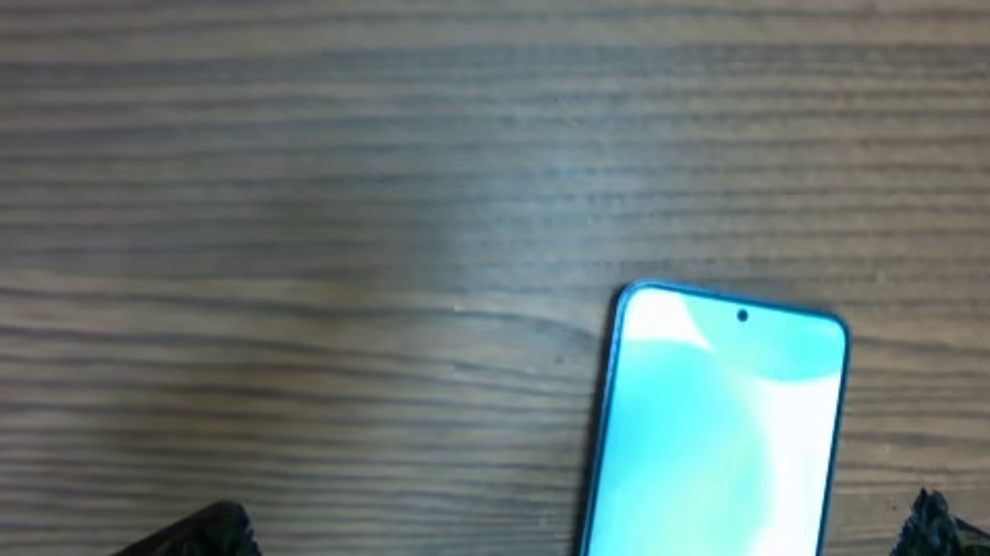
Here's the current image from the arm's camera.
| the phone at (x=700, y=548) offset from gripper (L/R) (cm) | right 3.3 |
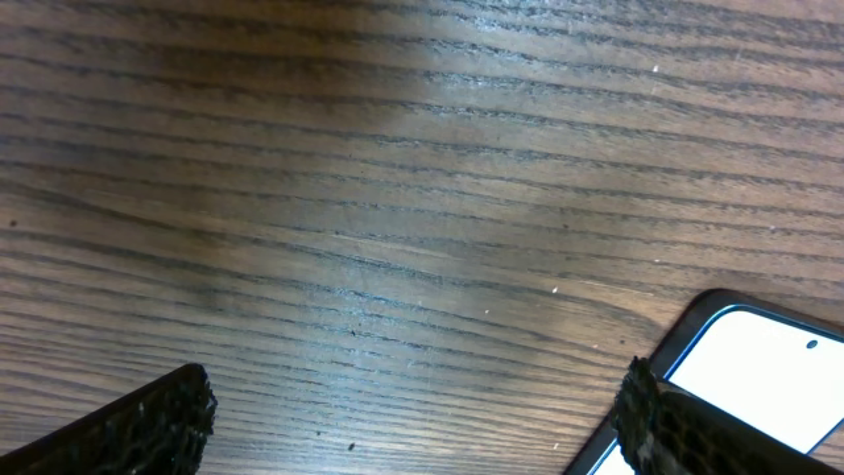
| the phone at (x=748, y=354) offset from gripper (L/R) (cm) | right 9.7 |
